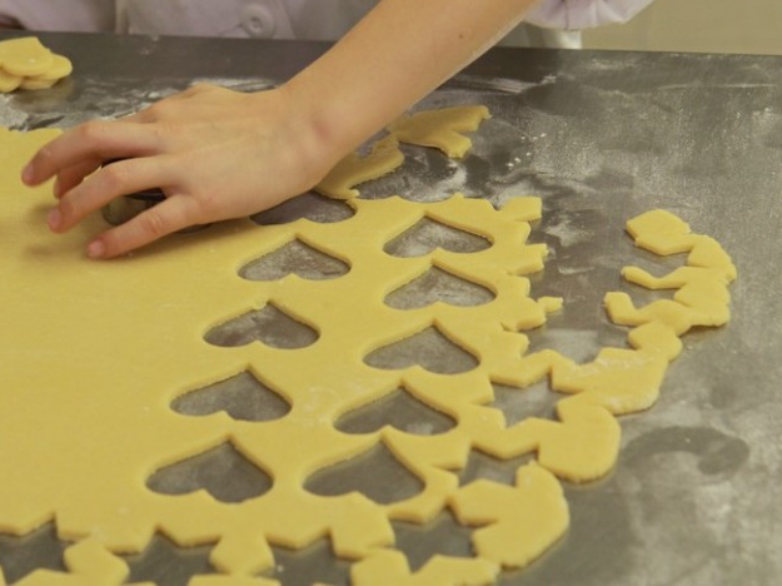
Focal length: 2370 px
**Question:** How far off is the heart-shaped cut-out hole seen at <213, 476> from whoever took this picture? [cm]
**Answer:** 95.4

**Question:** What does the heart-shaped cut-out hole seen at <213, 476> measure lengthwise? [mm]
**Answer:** 48

